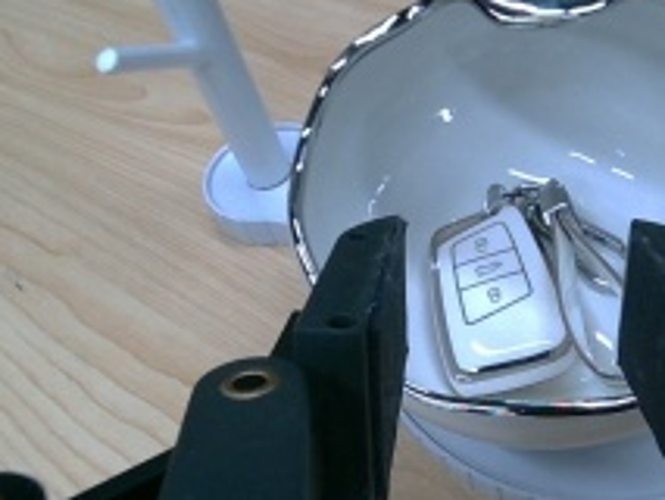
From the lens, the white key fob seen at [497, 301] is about 0.203 m away.
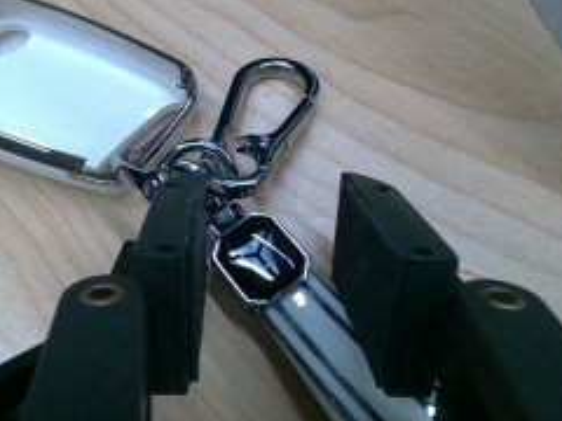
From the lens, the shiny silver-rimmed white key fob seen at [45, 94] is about 0.117 m away.
